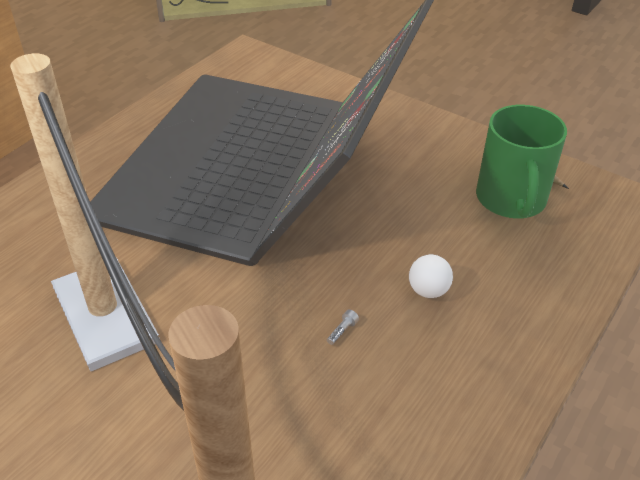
> Tell me the distance from the viewpoint to the mug at (518,162). Report lengths in millimetres. Just the number.
779
> Tell me the distance from the viewpoint to the ball at (430,276). Report lengths in millimetres. Just the number.
715
> Tell me the distance from the viewpoint to the bolt at (346,322). Report lengths in millimetres. Just the number.
706
> Tell me the distance from the viewpoint to the laptop at (242,160). Report lengths in millimetres. Just the number.
881
> Tell me the distance from the viewpoint to the spot at (127,195). Report lengths in millimetres. Just the number.
836
> Tell me the distance from the viewpoint to the spot at (175,154). Report lengths in millimetres. Just the number.
890
> What's the distance to the spot at (116,35) from the camera position, in millimetres? Just the number.
2410
> Depth to the spot at (198,418), please. Report lengths in millimetres. Just the number.
342
